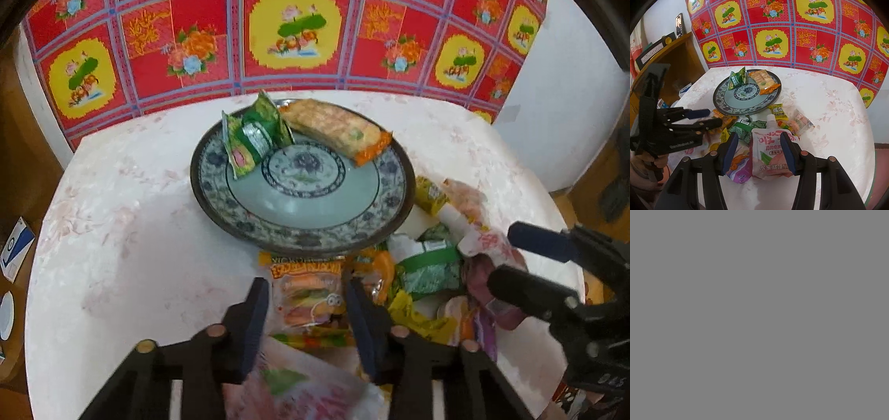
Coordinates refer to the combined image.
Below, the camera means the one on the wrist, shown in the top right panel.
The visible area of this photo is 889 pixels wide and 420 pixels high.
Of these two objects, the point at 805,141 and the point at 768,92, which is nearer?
the point at 805,141

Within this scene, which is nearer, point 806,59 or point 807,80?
point 807,80

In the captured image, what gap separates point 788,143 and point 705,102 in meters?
0.254

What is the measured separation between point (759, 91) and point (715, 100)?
0.368ft

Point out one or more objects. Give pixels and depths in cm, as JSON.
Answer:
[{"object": "pink pouch", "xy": [769, 155], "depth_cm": 11.1}]

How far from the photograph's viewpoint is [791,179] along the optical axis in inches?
4.57

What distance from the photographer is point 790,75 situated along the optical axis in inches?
11.06

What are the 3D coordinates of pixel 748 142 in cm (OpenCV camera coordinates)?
(-1.7, 5.4, 14.9)

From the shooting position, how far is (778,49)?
11.53 inches

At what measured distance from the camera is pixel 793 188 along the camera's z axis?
0.346 feet

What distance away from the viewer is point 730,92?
0.261 meters

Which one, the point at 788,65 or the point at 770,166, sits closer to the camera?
the point at 770,166

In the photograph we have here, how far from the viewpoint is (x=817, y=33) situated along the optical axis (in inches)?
7.80

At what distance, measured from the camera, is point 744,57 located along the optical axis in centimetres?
36.3

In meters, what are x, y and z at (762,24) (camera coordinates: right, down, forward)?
(0.008, -0.272, 0.235)

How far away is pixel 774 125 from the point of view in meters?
0.153

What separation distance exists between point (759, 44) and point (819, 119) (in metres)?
0.304
